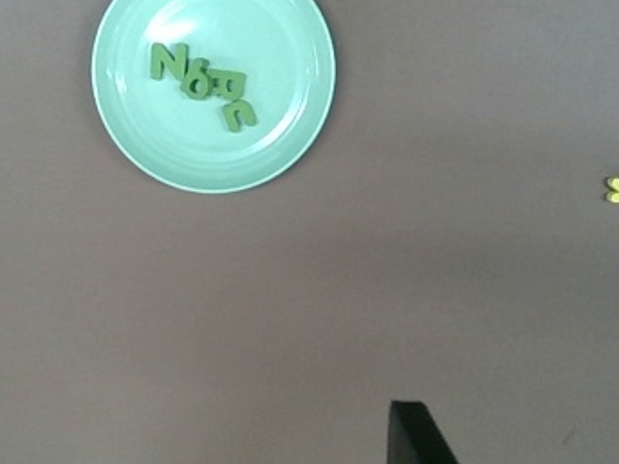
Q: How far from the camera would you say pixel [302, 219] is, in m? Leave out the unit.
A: 0.622
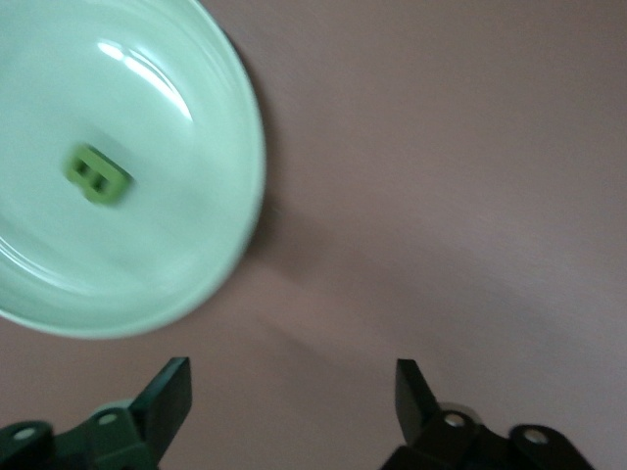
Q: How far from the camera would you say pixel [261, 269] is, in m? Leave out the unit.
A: 0.228
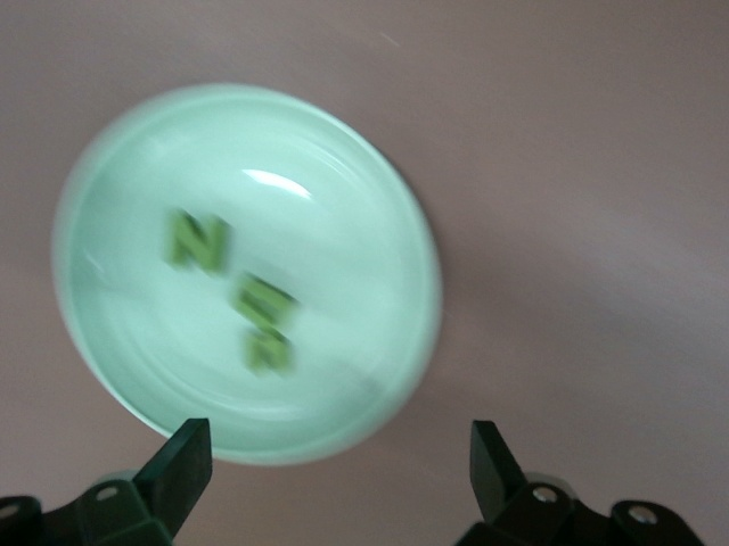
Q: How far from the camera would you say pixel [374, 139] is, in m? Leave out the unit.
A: 0.231
